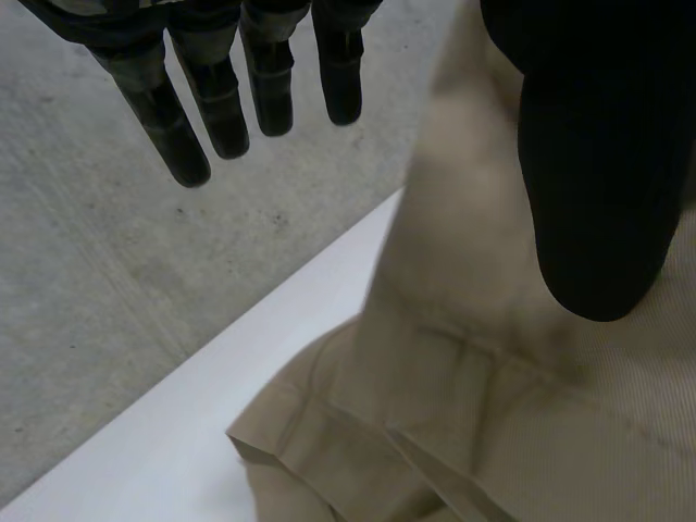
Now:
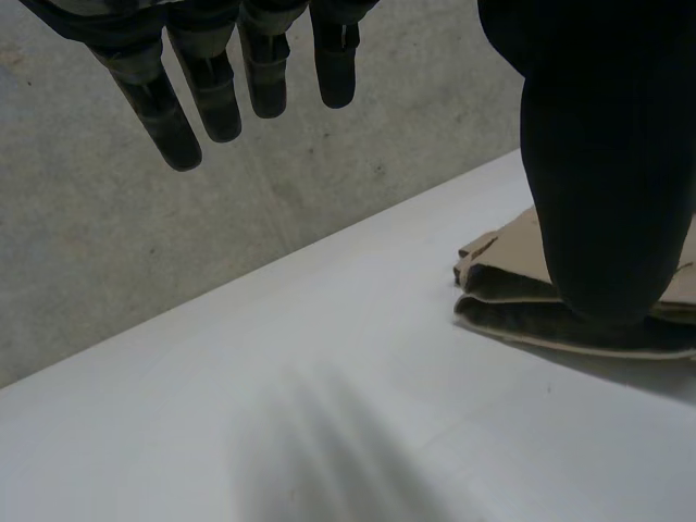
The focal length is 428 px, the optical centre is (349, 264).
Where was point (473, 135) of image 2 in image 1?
[376, 160]
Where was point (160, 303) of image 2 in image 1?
out of view
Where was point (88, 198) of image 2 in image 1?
out of view
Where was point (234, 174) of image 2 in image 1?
[61, 266]
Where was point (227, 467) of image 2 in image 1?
out of view
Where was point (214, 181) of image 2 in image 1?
[27, 283]
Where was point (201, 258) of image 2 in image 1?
[26, 416]
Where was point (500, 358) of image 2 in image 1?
out of view
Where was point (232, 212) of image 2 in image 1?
[70, 326]
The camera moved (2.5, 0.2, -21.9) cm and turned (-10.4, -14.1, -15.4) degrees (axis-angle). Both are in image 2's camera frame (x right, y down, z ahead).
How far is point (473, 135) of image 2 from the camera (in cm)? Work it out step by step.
Match in image 1: (376, 160)
Lens distortion: small
Without the rotation = (376, 160) rotated by (10.4, 14.1, 15.4) degrees = (532, 92)
Disparity in x = 532 - 473 = 59 px
Pixels from centre = 532 - 349 = 183 px
Depth = (focal length · move right - pixels from centre · move ahead) / disparity = (428 · 2.5 - 183 · (-21.9)) / 59 = (1070 - (-4007.7)) / 59 = 5077.7 / 59 = 86.1 cm
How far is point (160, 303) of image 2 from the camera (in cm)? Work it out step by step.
Match in image 1: out of view, so can't triangulate
Estimated depth ≈ 70.0 cm
